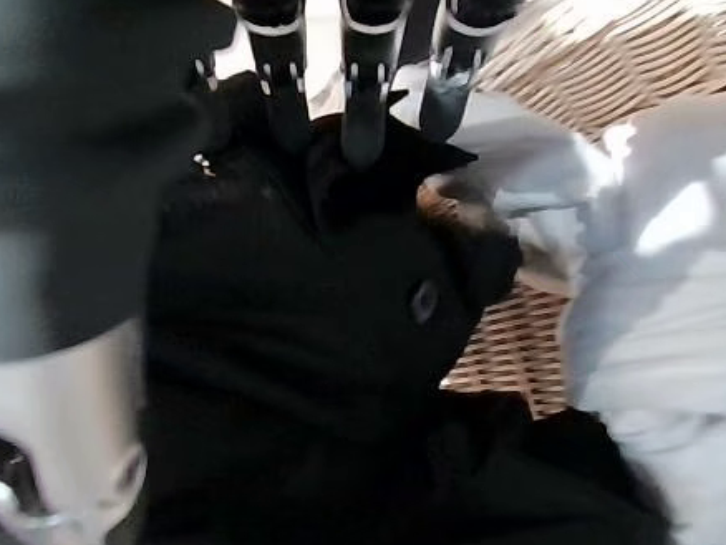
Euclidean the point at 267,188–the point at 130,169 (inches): 4.1
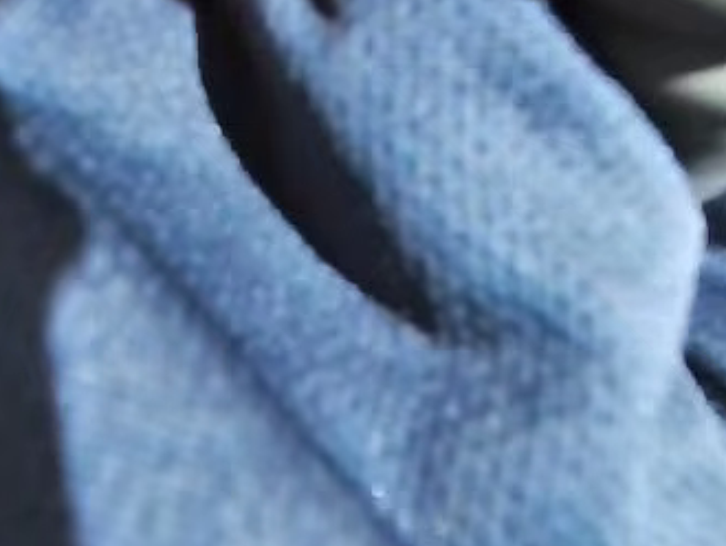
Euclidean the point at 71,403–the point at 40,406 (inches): 0.1
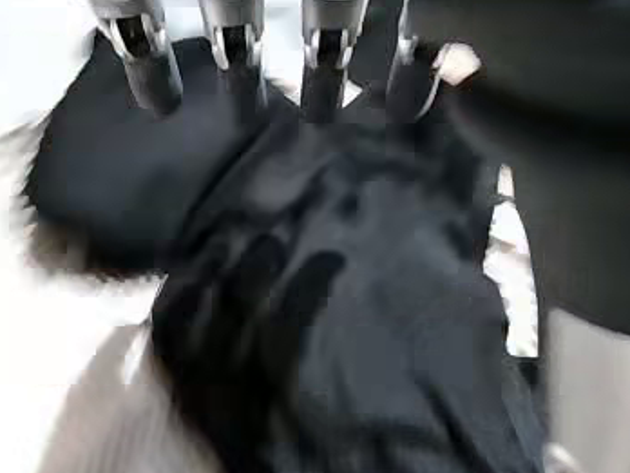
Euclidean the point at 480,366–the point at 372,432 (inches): 2.1
